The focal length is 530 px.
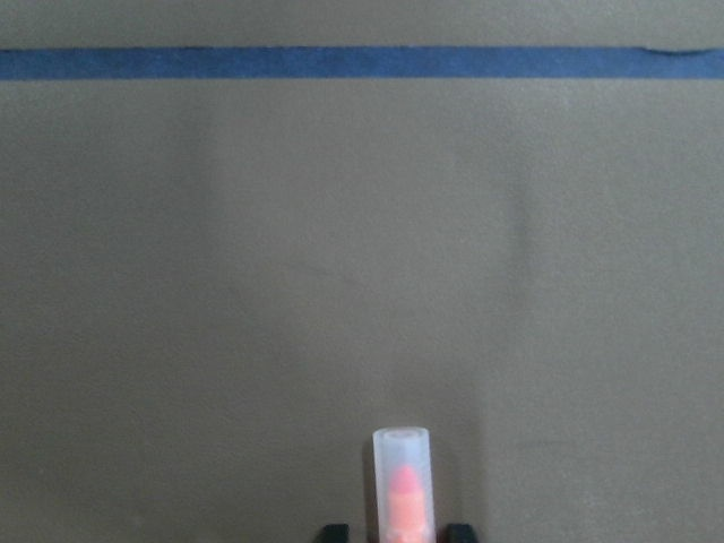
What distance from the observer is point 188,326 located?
6.25 inches

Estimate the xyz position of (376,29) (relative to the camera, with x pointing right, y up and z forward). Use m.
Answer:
(0.004, 0.077, 0.164)

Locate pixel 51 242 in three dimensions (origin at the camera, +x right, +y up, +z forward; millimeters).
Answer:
(-95, 10, 161)

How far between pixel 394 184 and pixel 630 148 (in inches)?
2.88

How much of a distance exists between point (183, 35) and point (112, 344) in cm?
9.8

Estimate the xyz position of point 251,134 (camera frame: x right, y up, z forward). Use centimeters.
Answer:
(-3.4, 4.3, 16.3)

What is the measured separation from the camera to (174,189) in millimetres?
162

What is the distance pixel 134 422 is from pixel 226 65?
11.3 centimetres

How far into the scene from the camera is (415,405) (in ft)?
0.513

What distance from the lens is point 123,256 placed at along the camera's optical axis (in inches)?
6.32

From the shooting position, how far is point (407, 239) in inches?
6.29

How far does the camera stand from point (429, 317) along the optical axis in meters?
0.158

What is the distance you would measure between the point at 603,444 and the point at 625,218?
0.068 meters

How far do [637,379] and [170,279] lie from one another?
0.470ft

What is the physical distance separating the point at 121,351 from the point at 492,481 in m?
0.117

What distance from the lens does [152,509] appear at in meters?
0.155

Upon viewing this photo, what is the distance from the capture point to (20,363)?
0.159 meters

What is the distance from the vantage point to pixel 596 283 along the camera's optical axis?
158mm
